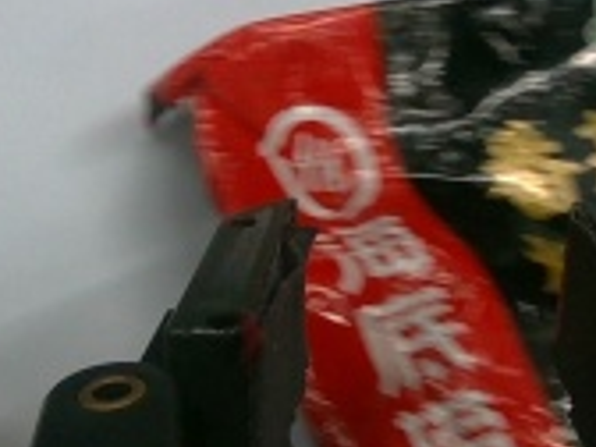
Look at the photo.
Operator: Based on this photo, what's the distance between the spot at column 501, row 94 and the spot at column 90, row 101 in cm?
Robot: It's about 9.3 cm.
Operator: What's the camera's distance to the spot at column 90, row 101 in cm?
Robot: Roughly 18.2 cm.
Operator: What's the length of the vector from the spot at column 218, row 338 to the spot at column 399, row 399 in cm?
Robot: Close to 5.9 cm.
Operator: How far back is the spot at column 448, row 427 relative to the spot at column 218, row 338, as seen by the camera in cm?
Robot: by 5.4 cm
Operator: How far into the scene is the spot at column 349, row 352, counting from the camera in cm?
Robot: Around 12.4 cm.
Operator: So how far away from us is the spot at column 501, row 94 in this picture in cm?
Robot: It's roughly 16.5 cm from the lens.
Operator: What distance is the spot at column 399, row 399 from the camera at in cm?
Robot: I'd estimate 12.5 cm.
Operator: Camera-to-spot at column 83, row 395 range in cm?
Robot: Approximately 7.2 cm.
